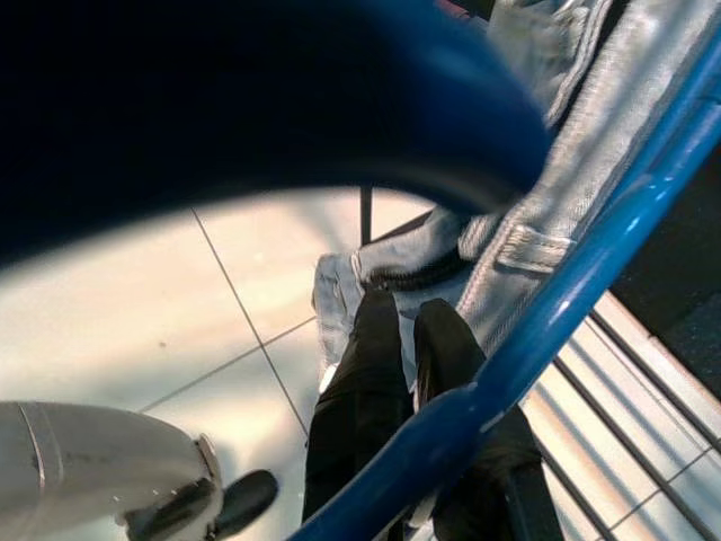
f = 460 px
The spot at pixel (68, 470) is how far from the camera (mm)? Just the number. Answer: 301
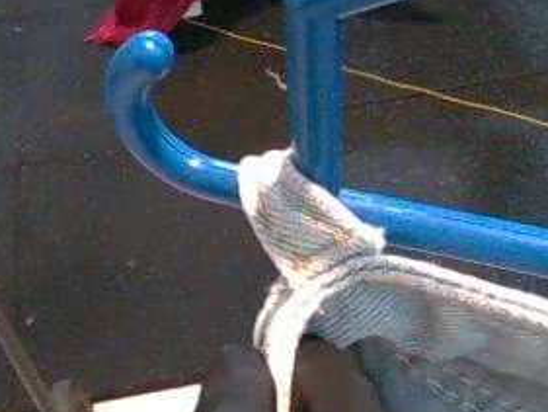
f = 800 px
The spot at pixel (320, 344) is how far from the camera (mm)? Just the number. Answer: 94
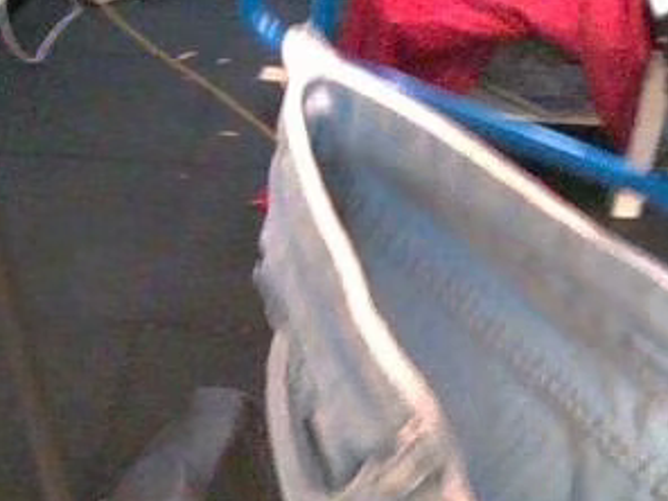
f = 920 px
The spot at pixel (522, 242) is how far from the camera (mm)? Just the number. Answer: 226
